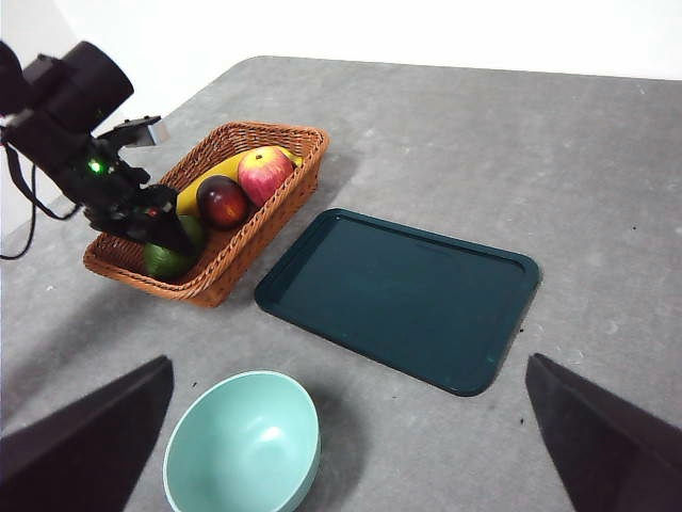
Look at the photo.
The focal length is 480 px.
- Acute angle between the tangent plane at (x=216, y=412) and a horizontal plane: 71°
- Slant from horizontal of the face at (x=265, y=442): 16°
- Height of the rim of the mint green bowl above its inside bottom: 5.2 cm
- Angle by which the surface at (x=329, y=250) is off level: 0°
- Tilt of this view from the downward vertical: 46°
